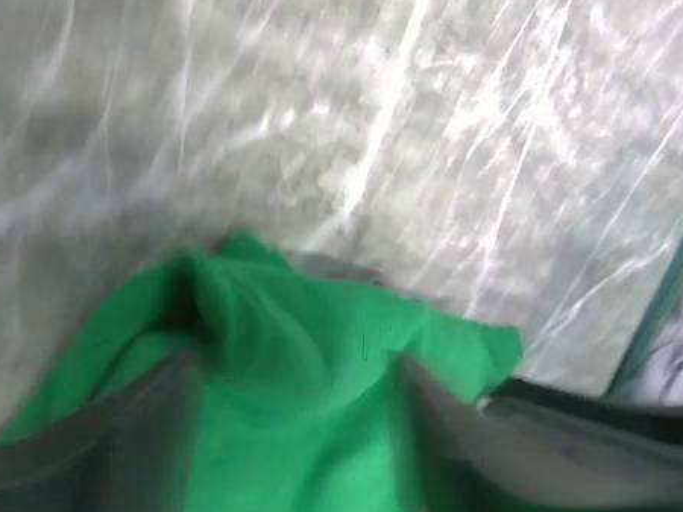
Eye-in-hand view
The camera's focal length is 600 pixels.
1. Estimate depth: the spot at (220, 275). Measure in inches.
~6.7 in
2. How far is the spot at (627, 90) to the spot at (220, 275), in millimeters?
~297 mm
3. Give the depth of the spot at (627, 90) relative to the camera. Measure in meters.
~0.360 m
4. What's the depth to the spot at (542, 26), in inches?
~11.1 in
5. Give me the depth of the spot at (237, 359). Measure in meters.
~0.173 m
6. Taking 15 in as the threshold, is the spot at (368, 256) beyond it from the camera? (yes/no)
no
